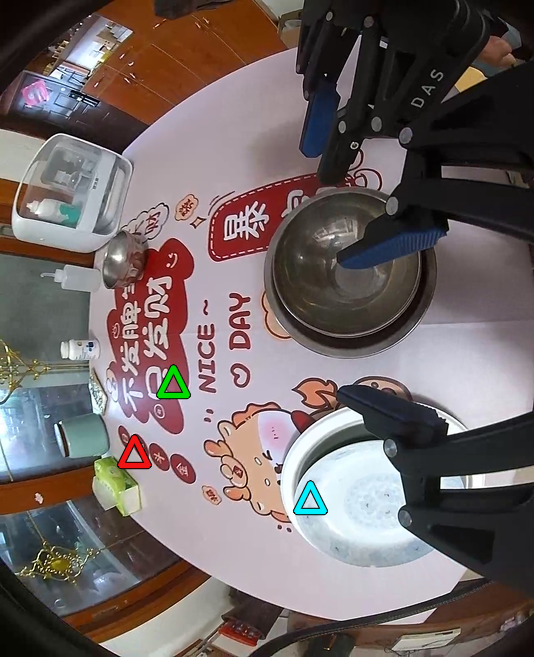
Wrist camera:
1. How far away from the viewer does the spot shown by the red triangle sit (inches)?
17.0
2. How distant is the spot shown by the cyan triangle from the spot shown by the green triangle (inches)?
10.2
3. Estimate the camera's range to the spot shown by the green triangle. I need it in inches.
14.3
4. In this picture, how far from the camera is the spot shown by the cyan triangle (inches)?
8.9
